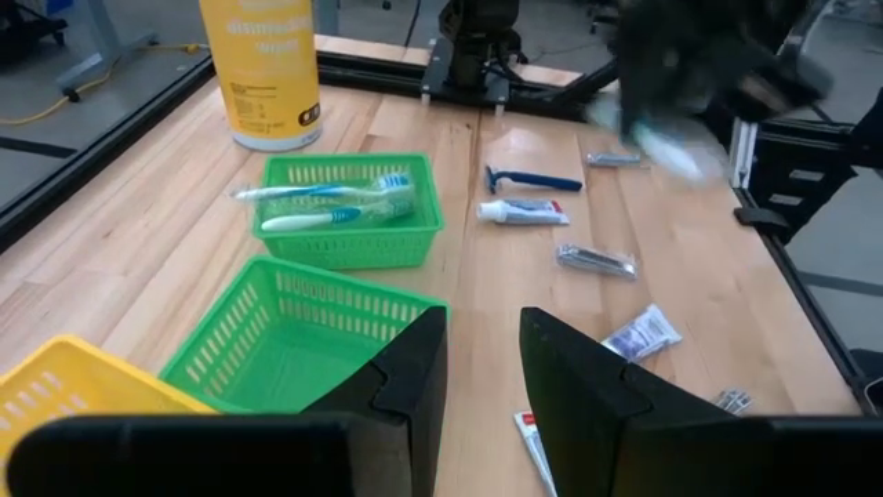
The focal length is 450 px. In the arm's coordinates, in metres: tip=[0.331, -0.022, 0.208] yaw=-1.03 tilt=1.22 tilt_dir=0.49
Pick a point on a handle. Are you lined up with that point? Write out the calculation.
Handle: at (562, 184)
Spot straight below the gripper: below the picture
Gap right in the picture ~ 0.146 m
Gap up in the picture ~ 0.374 m
Picture right, in the arm's axes = (cos(yaw), sin(yaw)) = (cos(-1.03), sin(-1.03)) = (0.515, -0.857)
Picture up, in the arm's axes = (-sin(yaw), cos(yaw)) = (0.857, 0.515)
Move = gap right * picture right + gap up * picture up = 0.146 * (0.515, -0.857) + 0.374 * (0.857, 0.515) = (0.396, 0.067) m
Goal = tip + move = (0.331, -0.022) + (0.396, 0.067) = (0.727, 0.045) m
Length of the move = sqrt(0.396**2 + 0.067**2) = 0.402 m
Lined up (within 0.02 m)? 0.402 >= 0.02, so no
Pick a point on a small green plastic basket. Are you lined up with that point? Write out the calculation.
Small green plastic basket: at (301, 322)
Spot straight below the gripper: below the picture
Gap right in the picture ~ -0.102 m
Gap up in the picture ~ 0.163 m
Picture right, in the arm's axes = (cos(yaw), sin(yaw)) = (cos(-1.03), sin(-1.03)) = (0.515, -0.857)
Picture up, in the arm's axes = (-sin(yaw), cos(yaw)) = (0.857, 0.515)
Move = gap right * picture right + gap up * picture up = -0.102 * (0.515, -0.857) + 0.163 * (0.857, 0.515) = (0.087, 0.171) m
Goal = tip + move = (0.331, -0.022) + (0.087, 0.171) = (0.418, 0.149) m
Length of the move = sqrt(0.087**2 + 0.171**2) = 0.192 m
Lined up (within 0.02 m)? 0.192 >= 0.02, so no
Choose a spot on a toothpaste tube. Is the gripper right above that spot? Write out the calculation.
Toothpaste tube: at (501, 211)
Spot straight below the gripper: below the picture
Gap right in the picture ~ 0.068 m
Gap up in the picture ~ 0.305 m
Picture right, in the arm's axes = (cos(yaw), sin(yaw)) = (cos(-1.03), sin(-1.03)) = (0.515, -0.857)
Picture up, in the arm's axes = (-sin(yaw), cos(yaw)) = (0.857, 0.515)
Move = gap right * picture right + gap up * picture up = 0.068 * (0.515, -0.857) + 0.305 * (0.857, 0.515) = (0.296, 0.099) m
Goal = tip + move = (0.331, -0.022) + (0.296, 0.099) = (0.627, 0.077) m
Length of the move = sqrt(0.296**2 + 0.099**2) = 0.312 m
Lined up (within 0.02 m)? 0.312 >= 0.02, so no
